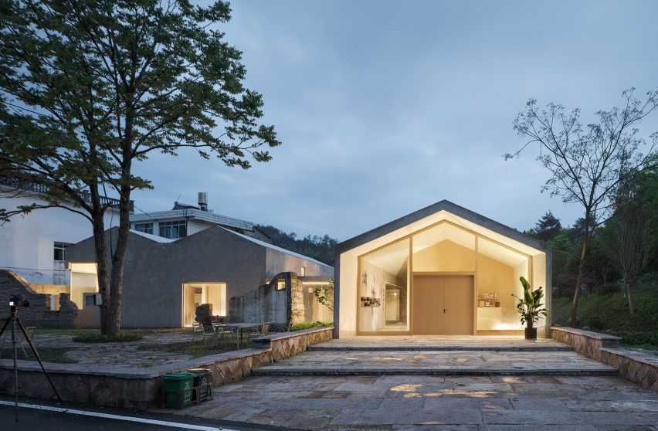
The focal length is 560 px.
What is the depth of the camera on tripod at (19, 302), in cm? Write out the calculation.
Endpoints: (8, 304), (29, 302)
True size ≈ 28.8 cm
Size in the image = √((29 - 8)² + (304 - 302)²) = 21 px
Distance from the camera = focal length · true size / size in the image = 560 · 28.8 / 21 = 768.0 cm
